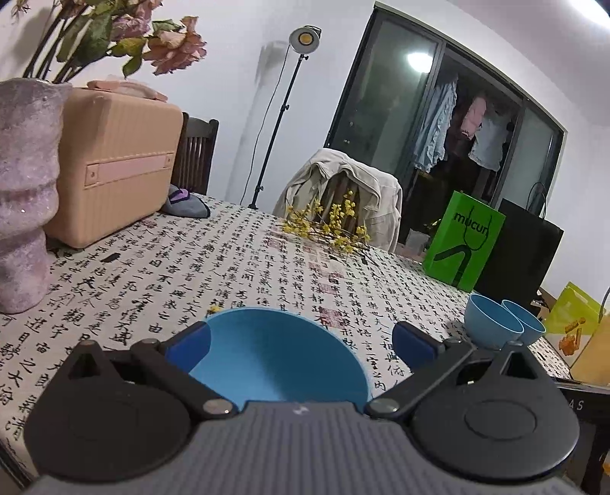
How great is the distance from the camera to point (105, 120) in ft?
0.937

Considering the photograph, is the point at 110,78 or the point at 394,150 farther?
the point at 394,150

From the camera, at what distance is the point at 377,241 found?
146.9 centimetres

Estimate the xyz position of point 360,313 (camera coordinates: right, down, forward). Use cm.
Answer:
(10.0, 10.3, 47.5)

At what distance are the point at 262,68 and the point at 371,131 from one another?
38.89 inches

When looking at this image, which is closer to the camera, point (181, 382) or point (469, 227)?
point (181, 382)

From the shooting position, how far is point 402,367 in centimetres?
36.6

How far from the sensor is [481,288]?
84.4 centimetres

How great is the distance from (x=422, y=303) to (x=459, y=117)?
2.856m

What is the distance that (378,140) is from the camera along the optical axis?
212.9 cm

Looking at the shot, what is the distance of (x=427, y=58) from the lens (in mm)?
1809

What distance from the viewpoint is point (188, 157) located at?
39.54 inches

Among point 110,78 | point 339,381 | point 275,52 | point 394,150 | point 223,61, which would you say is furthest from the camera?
point 394,150

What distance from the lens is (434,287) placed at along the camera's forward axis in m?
0.735

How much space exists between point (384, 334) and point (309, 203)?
3.472ft

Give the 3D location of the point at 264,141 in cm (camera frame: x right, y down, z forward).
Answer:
(-25.8, -75.7, 181.6)

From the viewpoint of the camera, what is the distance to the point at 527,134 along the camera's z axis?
201.1 centimetres

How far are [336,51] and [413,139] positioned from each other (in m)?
0.941

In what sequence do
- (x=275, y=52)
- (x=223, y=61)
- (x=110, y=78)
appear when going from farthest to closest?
(x=275, y=52)
(x=223, y=61)
(x=110, y=78)

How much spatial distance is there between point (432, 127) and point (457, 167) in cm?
108.4

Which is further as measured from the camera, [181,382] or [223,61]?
[223,61]

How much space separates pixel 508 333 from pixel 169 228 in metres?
0.702

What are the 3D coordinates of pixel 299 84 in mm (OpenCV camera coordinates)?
(-21, -1163, 1718)
